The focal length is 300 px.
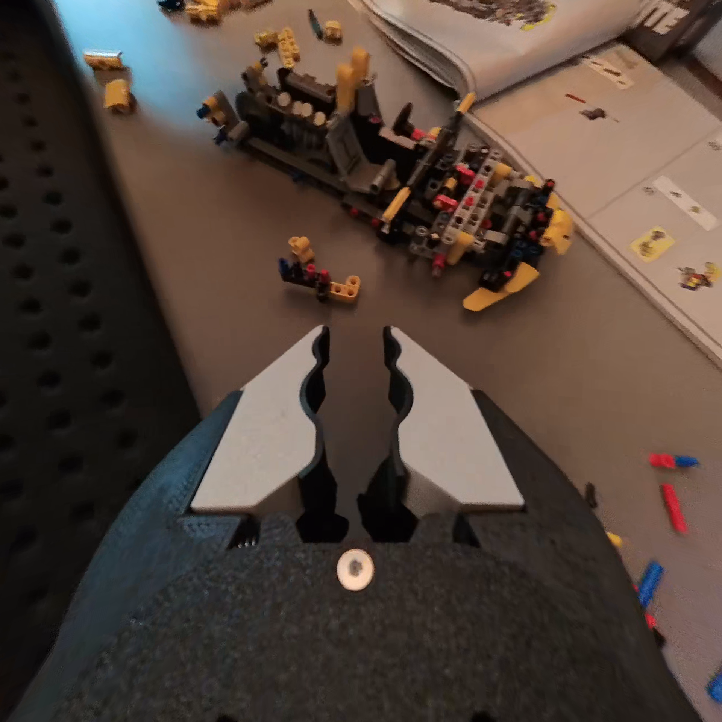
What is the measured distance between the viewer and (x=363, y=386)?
0.18 metres

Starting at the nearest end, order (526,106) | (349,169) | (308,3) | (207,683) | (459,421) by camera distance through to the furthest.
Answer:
(207,683) < (459,421) < (349,169) < (526,106) < (308,3)

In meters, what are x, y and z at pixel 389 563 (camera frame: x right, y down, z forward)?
(0.005, 0.034, 0.050)

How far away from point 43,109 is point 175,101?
0.08 meters

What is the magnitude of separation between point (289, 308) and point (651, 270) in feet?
0.82

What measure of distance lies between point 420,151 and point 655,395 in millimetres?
206

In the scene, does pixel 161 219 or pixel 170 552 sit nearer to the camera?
pixel 170 552

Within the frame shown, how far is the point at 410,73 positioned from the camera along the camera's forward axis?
0.26 m

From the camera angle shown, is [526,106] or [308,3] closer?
[526,106]

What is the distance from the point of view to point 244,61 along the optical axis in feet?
0.82

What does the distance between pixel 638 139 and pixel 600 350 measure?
0.20 m

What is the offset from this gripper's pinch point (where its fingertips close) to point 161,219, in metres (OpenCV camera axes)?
(-0.131, -0.079, 0.048)

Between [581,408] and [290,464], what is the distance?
184mm

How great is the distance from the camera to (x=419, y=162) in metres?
0.17

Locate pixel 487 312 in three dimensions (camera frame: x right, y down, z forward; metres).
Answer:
(0.082, -0.031, 0.196)

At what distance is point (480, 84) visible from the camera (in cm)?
23.0

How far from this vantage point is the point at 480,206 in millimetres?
199

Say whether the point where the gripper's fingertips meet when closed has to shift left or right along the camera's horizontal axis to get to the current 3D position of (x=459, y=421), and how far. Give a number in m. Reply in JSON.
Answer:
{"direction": "right", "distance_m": 0.028}

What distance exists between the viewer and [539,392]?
18.2cm

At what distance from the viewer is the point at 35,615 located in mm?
120

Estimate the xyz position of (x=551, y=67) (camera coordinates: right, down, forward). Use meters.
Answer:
(0.165, -0.255, 0.263)

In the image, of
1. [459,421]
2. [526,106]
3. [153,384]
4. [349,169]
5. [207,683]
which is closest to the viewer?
[207,683]

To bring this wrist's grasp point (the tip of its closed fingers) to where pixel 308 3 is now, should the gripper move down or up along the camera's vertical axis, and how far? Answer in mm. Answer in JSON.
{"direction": "up", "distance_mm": 310}

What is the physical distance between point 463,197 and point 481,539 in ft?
0.65

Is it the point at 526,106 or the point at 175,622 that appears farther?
the point at 526,106

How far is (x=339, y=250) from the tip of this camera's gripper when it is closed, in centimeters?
7.8

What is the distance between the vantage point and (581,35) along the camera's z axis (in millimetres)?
251
